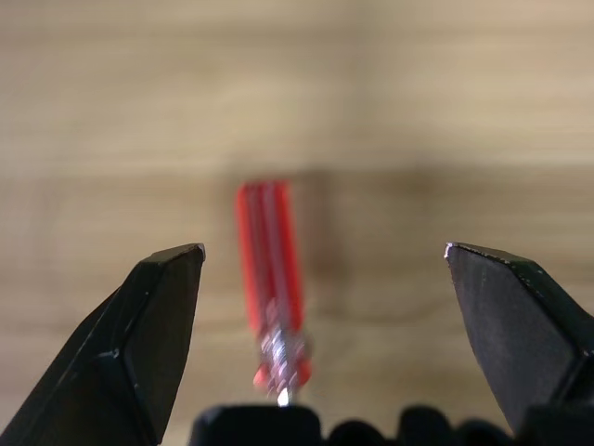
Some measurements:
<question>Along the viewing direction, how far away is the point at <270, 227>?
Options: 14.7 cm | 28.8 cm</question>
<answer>14.7 cm</answer>
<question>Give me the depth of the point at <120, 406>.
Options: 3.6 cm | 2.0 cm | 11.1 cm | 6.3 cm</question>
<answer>6.3 cm</answer>
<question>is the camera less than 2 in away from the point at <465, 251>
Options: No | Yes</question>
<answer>No</answer>
